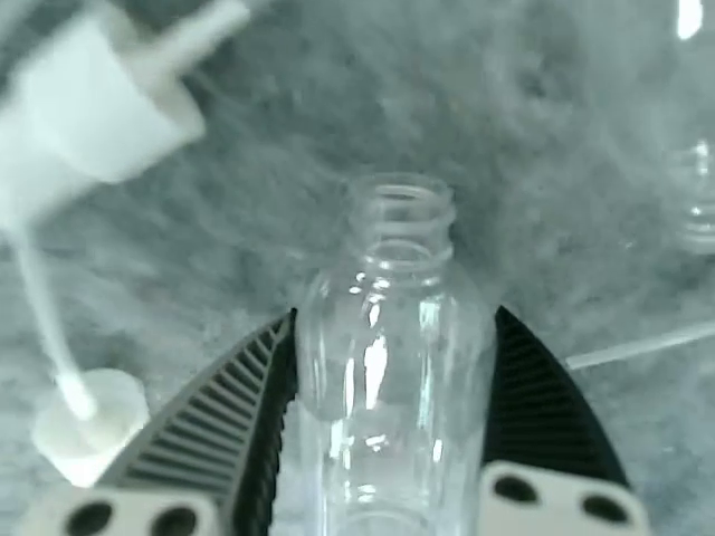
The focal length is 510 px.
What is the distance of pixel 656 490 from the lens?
0.699 ft

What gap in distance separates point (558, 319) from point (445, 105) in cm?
7.6

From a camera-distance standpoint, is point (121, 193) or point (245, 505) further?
point (121, 193)

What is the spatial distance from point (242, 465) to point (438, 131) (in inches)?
3.04

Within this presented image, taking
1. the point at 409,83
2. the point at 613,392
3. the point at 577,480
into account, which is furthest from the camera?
the point at 613,392

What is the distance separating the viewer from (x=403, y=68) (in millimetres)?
102

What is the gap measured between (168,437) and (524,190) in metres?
0.09

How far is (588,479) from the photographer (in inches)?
3.10

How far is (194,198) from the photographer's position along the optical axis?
0.11 m

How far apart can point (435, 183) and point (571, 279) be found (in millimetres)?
53

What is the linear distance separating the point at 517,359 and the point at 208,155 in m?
0.08

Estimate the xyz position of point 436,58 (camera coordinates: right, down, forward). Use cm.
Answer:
(1.8, -4.1, 10.2)

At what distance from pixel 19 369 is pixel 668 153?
0.562 ft

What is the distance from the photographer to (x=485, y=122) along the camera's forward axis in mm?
111

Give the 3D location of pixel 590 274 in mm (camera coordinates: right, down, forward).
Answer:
(67, 3, 140)

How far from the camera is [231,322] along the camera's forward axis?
13.5 centimetres

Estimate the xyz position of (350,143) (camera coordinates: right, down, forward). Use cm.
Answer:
(0.1, -2.6, 11.0)

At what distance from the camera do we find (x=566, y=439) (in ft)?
0.29

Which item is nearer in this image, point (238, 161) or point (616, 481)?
point (616, 481)

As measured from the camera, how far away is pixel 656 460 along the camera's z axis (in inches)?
7.69

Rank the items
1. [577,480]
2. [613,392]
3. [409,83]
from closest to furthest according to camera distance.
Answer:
[577,480] < [409,83] < [613,392]

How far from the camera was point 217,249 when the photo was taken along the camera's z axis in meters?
0.12

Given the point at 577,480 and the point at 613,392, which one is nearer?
the point at 577,480
